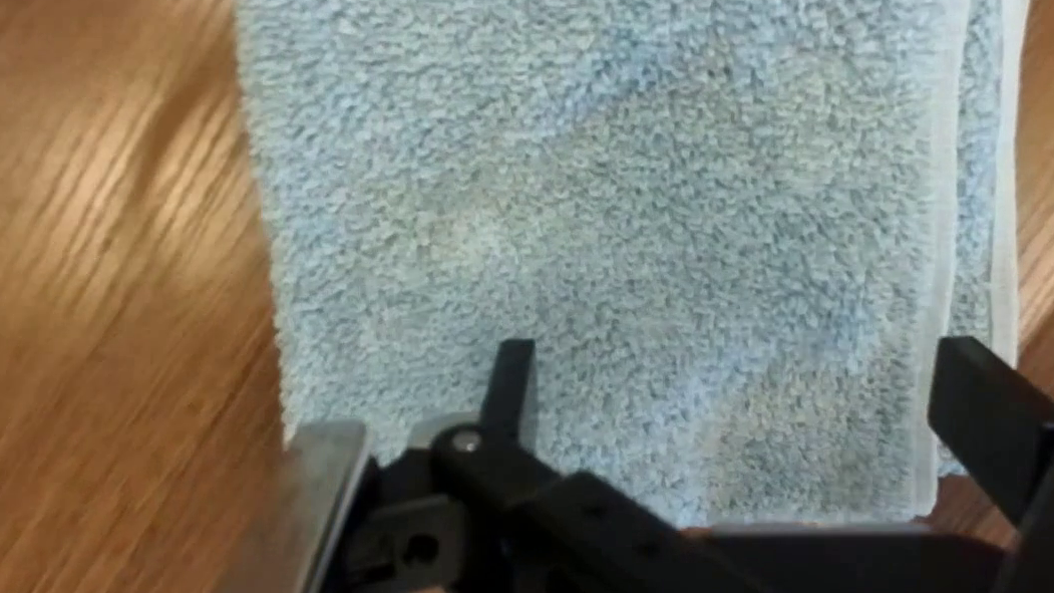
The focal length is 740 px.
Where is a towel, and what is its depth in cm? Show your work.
Pixel: (616, 202)
Opposite edges: (264, 222), (955, 222)
Size in the image = 955 - 264 = 691 px
Physical size ≈ 16.7 cm
Depth = focal length * physical size / size in the image = 740 * 16.7 / 691 = 17.9 cm
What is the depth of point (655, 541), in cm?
8.4
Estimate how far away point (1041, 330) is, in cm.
20.8
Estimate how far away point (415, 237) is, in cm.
17.3
